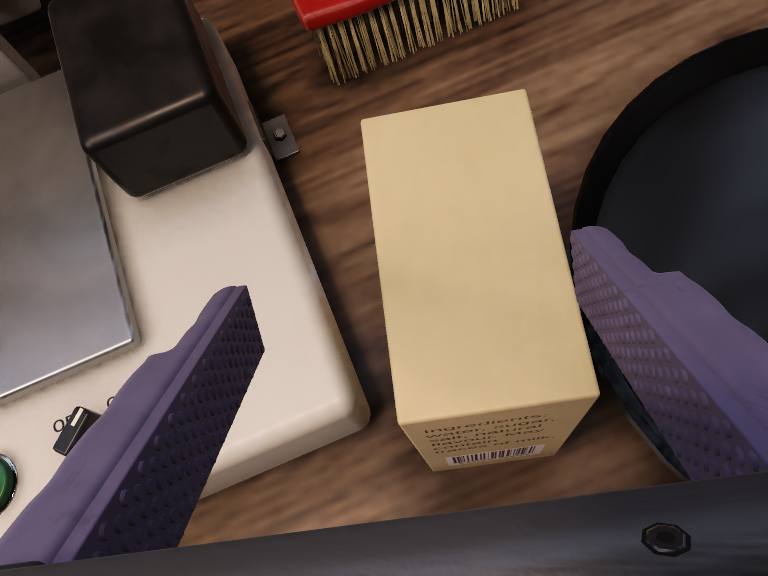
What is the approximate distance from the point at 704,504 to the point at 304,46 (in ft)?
1.605

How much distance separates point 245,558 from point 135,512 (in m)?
0.052

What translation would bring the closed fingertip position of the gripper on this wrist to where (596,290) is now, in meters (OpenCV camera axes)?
(0.049, -0.001, -0.031)

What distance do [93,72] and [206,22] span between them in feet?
0.372

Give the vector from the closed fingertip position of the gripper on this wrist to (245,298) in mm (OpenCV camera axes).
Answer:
(-51, 2, -6)

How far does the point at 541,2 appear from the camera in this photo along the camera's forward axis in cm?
48.5

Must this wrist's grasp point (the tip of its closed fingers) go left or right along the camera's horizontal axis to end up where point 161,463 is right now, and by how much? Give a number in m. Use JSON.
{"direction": "left", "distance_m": 0.054}

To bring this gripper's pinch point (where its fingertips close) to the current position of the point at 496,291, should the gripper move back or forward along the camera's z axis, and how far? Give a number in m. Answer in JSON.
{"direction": "forward", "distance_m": 0.032}

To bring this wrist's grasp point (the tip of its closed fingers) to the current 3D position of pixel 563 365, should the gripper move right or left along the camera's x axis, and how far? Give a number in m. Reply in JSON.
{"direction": "right", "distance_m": 0.054}

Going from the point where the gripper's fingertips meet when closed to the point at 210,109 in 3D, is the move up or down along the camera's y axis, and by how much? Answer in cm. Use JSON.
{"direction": "up", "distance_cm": 9.8}

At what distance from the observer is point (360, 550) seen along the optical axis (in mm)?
74

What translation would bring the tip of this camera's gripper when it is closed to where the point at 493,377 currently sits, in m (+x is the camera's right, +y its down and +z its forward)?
(0.030, 0.030, 0.020)

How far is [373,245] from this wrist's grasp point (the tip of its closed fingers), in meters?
0.227

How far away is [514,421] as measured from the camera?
0.248m

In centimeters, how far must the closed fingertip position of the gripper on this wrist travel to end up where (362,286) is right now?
21.6

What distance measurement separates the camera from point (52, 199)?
397 millimetres

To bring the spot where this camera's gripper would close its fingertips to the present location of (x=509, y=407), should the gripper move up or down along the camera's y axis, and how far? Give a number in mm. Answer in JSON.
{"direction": "down", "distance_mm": 39}

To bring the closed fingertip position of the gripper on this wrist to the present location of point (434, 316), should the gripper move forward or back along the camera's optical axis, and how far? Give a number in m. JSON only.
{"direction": "forward", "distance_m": 0.032}

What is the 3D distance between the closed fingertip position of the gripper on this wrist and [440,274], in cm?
4.0

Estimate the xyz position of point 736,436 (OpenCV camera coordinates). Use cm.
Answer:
(5.4, 2.3, 10.0)
